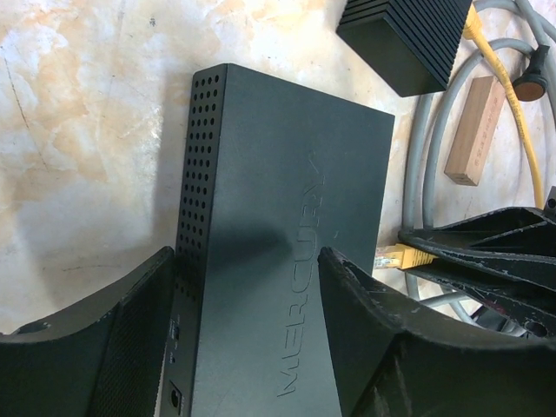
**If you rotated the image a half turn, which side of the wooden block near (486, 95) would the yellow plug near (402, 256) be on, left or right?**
right

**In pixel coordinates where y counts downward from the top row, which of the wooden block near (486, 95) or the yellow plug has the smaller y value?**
the wooden block

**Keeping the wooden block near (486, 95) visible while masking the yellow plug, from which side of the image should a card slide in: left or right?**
left

